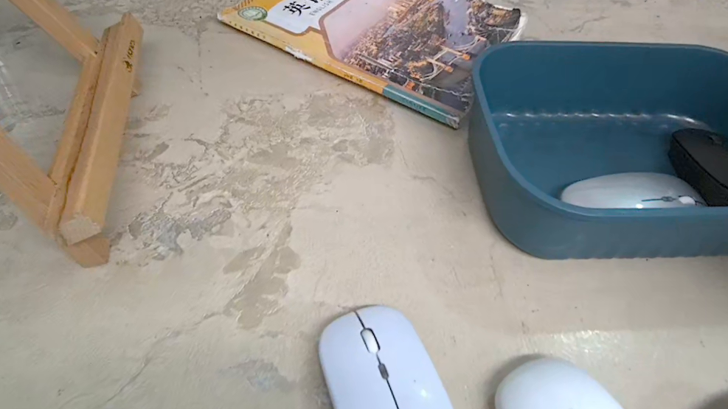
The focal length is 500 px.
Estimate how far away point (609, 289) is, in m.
0.318
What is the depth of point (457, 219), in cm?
34.8
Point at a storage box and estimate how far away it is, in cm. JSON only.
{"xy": [658, 235], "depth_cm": 31.2}
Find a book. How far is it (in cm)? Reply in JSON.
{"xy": [373, 29], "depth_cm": 47.6}
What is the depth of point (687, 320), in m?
0.307
